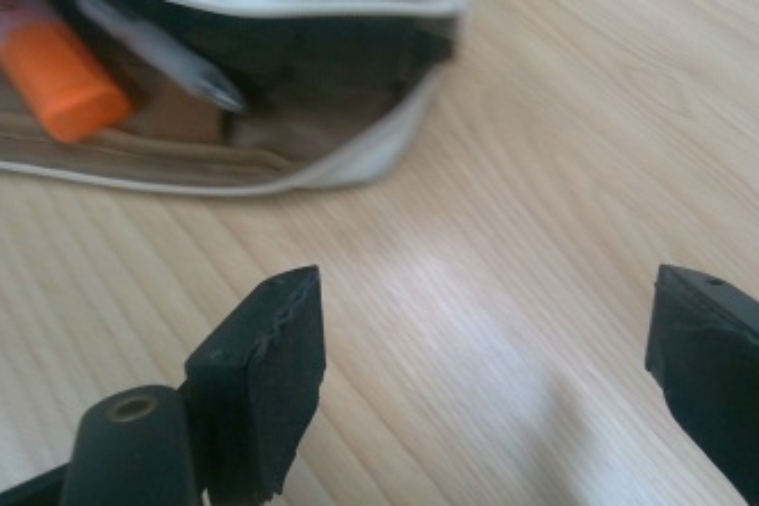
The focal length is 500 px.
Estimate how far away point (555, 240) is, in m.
0.159
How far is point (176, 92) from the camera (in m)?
0.168
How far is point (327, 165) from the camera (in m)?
0.163
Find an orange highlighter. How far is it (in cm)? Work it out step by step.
Pixel: (76, 101)
Edges: (15, 80), (73, 33)
Size in the image = √((73 − 15)² + (80 − 33)²) = 75 px
Actual size ≈ 2.4 cm
Depth = focal length × actual size ÷ size in the image = 500 × 2.4 ÷ 75 = 16.0 cm
